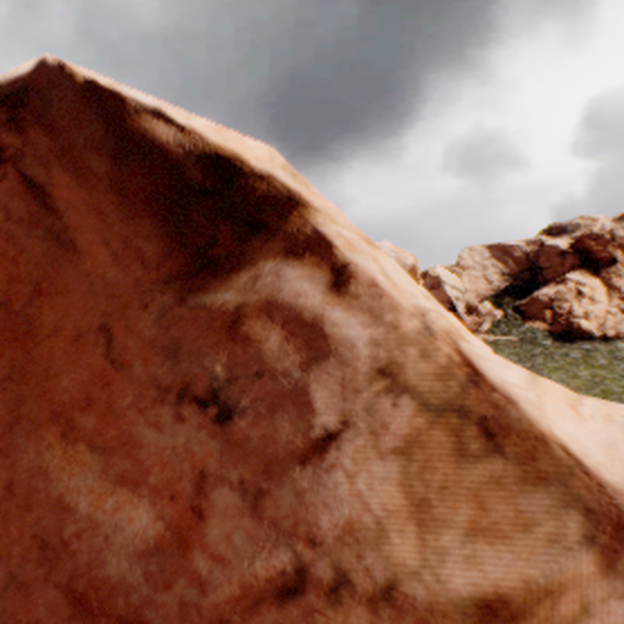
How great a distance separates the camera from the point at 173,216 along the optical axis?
219 inches

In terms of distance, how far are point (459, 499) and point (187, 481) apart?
171cm

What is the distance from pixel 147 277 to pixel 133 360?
684 mm

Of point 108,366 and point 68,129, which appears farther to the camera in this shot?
point 68,129

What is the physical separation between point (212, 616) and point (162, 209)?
3055 millimetres

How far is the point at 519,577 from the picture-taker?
419 cm

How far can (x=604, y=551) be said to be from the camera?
13.9ft

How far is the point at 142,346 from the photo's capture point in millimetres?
5197

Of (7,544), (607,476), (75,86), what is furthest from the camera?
(75,86)

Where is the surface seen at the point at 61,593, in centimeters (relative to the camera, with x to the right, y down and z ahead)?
(-171, 193, 454)

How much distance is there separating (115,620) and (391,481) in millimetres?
1997

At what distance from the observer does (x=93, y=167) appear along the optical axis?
5.93 meters

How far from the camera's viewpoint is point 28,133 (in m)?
6.25

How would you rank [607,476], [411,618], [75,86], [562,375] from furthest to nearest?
1. [562,375]
2. [75,86]
3. [607,476]
4. [411,618]

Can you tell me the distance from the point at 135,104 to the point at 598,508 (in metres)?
4.46

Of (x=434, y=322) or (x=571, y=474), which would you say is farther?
(x=434, y=322)

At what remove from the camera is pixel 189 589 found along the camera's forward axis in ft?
14.3

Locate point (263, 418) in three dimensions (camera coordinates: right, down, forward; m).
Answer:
(-0.34, 0.71, 4.69)

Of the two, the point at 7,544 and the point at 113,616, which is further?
the point at 7,544

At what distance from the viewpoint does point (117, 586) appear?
4459 millimetres

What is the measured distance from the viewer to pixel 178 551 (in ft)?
14.6

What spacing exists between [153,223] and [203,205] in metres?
0.43

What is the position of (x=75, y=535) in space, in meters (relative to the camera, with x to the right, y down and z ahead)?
(-1.66, 1.56, 4.70)
